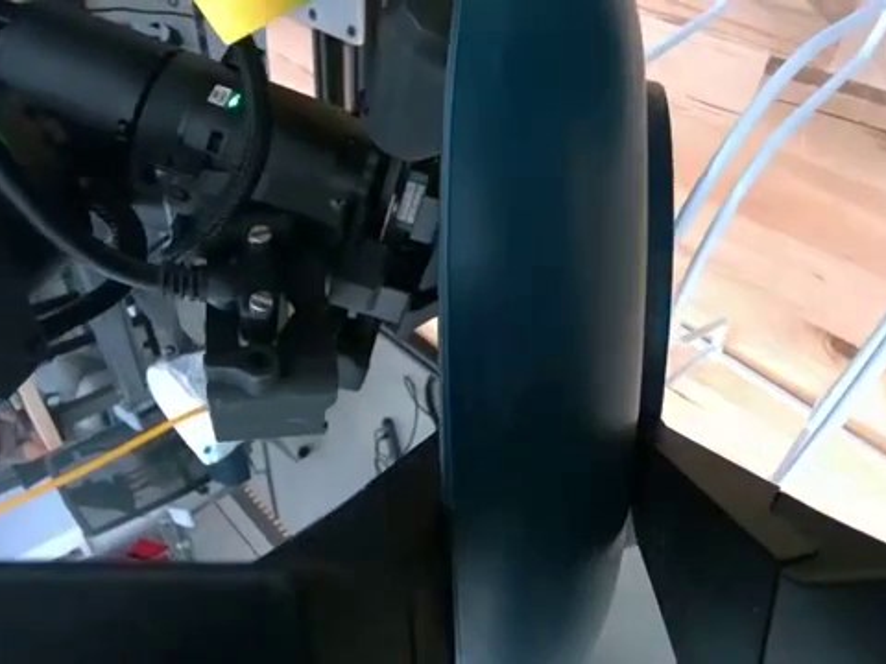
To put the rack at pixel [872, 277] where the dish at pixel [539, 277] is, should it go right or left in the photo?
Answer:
left
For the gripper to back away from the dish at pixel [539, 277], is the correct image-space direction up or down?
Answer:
down
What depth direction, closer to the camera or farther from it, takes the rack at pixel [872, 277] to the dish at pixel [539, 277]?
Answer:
closer
